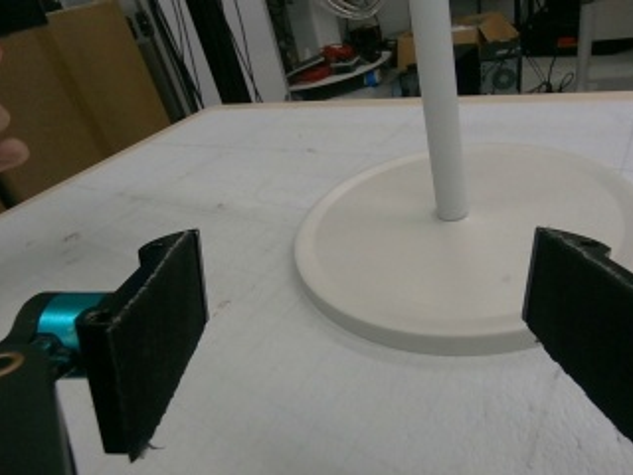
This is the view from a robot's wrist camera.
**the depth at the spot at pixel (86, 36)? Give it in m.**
1.764

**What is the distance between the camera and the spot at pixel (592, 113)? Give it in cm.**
36.5

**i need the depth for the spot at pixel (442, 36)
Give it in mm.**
214

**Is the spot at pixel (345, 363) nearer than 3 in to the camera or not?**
No

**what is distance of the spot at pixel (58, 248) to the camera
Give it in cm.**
41.0

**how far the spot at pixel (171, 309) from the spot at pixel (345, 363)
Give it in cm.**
14.0

